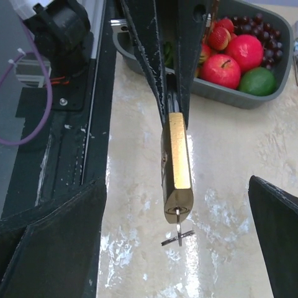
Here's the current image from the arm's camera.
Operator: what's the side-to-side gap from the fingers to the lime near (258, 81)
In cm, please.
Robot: Right by 15.2 cm
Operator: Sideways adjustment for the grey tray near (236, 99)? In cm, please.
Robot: Right by 11.1 cm
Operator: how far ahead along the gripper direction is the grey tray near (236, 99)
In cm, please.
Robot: Approx. 29.6 cm
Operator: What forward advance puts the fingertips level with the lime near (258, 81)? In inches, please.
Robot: Approx. 12.6 in
